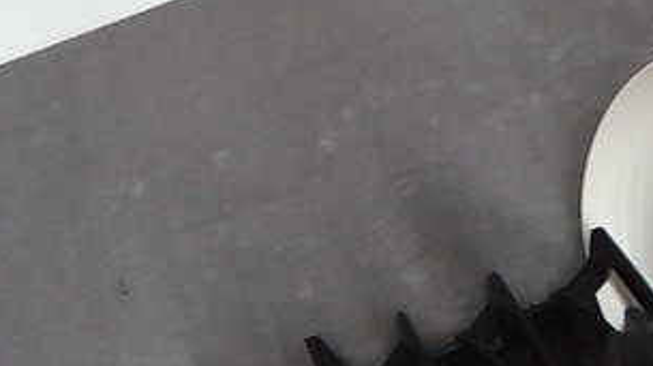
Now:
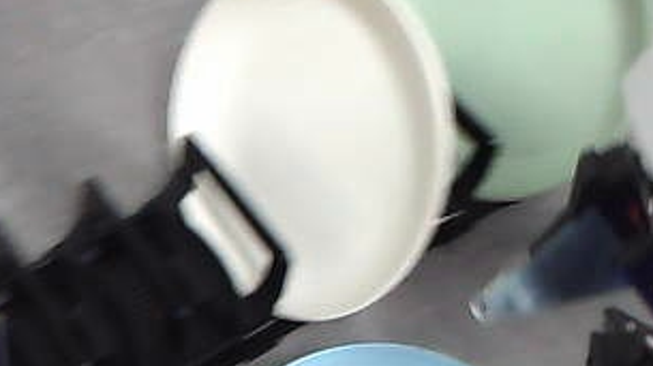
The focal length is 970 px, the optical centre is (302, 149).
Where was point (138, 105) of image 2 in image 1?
[547, 178]
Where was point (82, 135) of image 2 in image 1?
[491, 209]
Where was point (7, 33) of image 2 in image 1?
[420, 102]
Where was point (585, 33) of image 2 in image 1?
out of view
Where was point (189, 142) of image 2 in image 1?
[596, 237]
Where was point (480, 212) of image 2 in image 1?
out of view
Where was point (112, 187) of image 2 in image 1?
[520, 272]
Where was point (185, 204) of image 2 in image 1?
[597, 294]
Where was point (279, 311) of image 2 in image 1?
out of view
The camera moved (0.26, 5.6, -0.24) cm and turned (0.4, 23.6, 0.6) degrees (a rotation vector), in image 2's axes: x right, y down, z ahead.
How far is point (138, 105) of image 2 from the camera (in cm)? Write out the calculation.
Same point in image 1: (547, 178)
Lens distortion: small
Corrected for the turn = (547, 178) rotated by (-0.4, -23.6, -0.6) degrees = (141, 184)
Parallax in y = 184 - 105 = 79 px
Pixels from centre = 184 - 149 = 35 px
Depth = (focal length * move down - pixels from centre * move ahead) / parallax = (970 * 5.6 - 35 * (-0.24)) / 79 = (5432 - (-8.4)) / 79 = 5440.4 / 79 = 68.9 cm
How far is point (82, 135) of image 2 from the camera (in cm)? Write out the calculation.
Same point in image 1: (491, 209)
Lens distortion: small
Corrected for the turn = (491, 209) rotated by (-0.4, -23.6, -0.6) degrees = (86, 216)
Parallax in y = 216 - 135 = 81 px
Pixels from centre = 216 - 149 = 67 px
Depth = (focal length * move down - pixels from centre * move ahead) / parallax = (970 * 5.6 - 67 * (-0.24)) / 81 = (5432 - (-16.08)) / 81 = 5448.08 / 81 = 67.3 cm
